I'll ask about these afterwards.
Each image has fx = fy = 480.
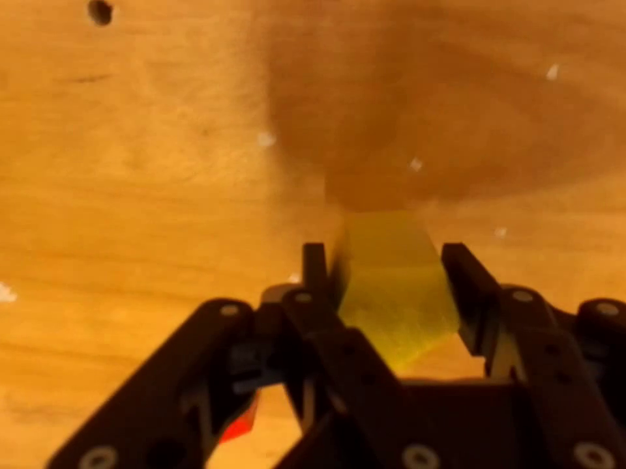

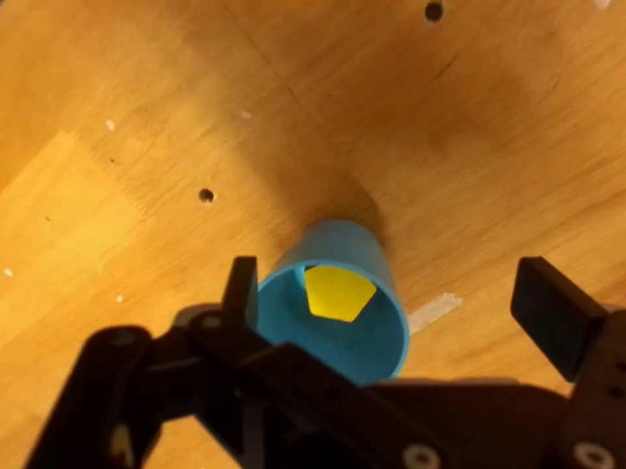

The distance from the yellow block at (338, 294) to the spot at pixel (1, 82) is 23.4 cm.
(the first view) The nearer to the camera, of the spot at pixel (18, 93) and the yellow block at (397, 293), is the yellow block at (397, 293).
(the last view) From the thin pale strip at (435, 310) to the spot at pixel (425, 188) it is 7.7 cm.
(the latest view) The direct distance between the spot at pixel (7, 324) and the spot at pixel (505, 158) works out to 35.1 cm.
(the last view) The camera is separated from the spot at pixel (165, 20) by 25.3 cm.
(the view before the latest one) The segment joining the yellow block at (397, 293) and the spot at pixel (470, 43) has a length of 9.9 cm.
